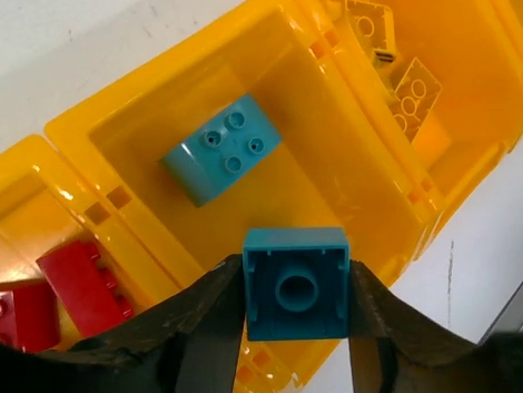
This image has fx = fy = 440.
Dragging both straight at the camera, does the teal-blue brick located at (295, 296) reach it after the teal brick located at (220, 149)? -> no
Pulled directly away from the camera, would the teal brick located at (220, 149) lead the way ahead of the teal-blue brick located at (295, 296)? -> yes
